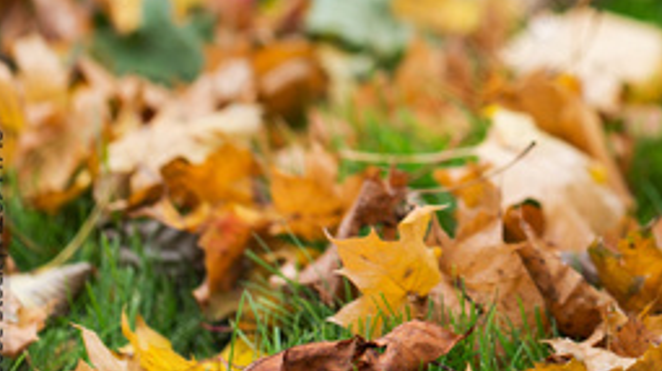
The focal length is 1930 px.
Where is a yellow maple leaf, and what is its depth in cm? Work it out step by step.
Pixel: (388, 273)
Opposite edges: (346, 328), (434, 208)
Size in pixels = √((434 − 346)² + (328 − 208)²) = 149 px
Real size ≈ 5.7 cm
Distance from the camera = focal length × real size ÷ size in pixels = 1930 × 5.7 ÷ 149 = 73.8 cm
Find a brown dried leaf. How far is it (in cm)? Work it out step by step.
Pixel: (551, 180)
Opposite edges: (491, 128), (611, 229)
Size in pixels = √((611 − 491)² + (229 − 128)²) = 157 px
Real size ≈ 6.9 cm
Distance from the camera = focal length × real size ÷ size in pixels = 1930 × 6.9 ÷ 157 = 84.8 cm
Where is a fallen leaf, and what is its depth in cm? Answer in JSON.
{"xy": [595, 53], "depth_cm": 103.8}
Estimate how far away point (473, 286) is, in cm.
76.7
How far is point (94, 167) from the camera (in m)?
0.88
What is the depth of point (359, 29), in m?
1.10
